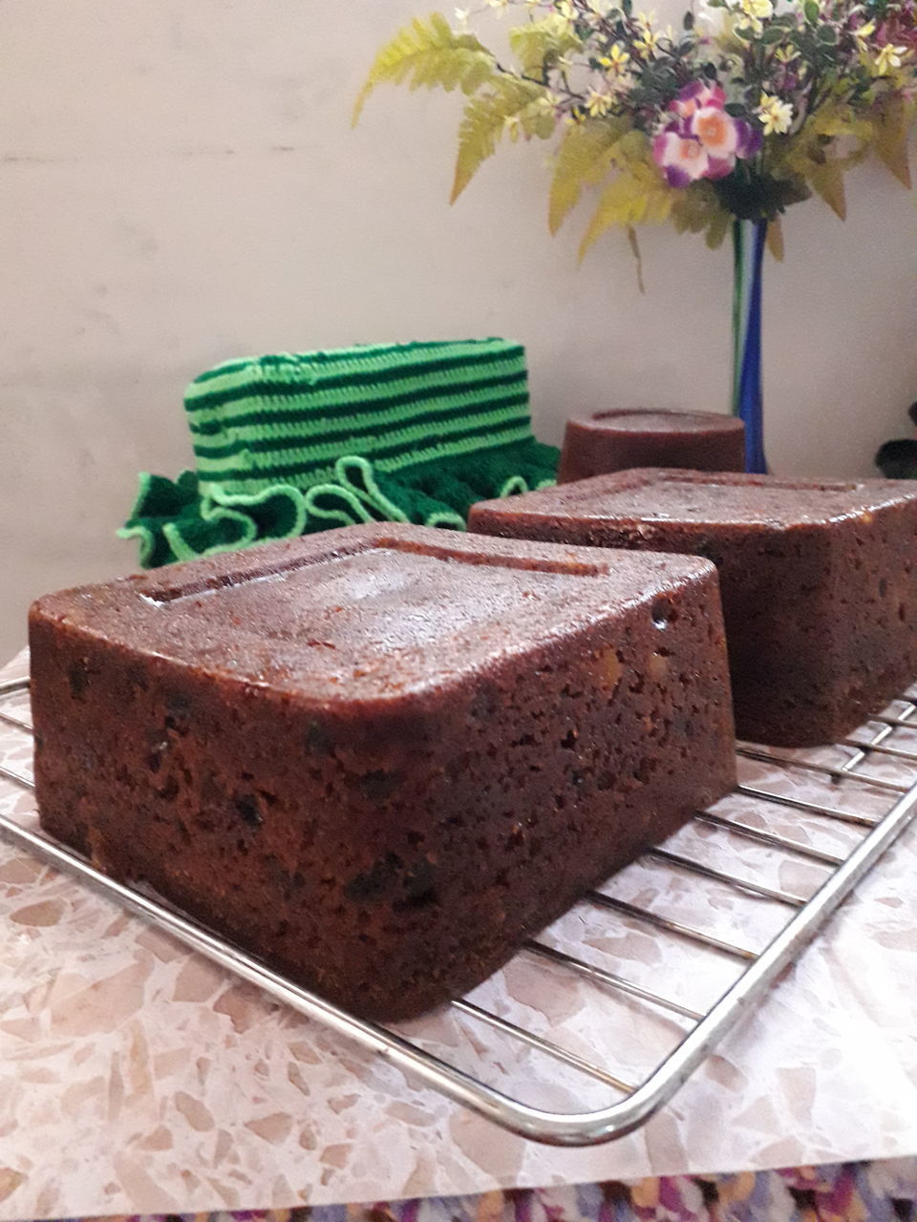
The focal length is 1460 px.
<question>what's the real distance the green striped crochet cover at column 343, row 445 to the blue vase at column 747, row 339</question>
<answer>29.5 cm</answer>
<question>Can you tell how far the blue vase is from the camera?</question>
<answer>101.5 cm</answer>
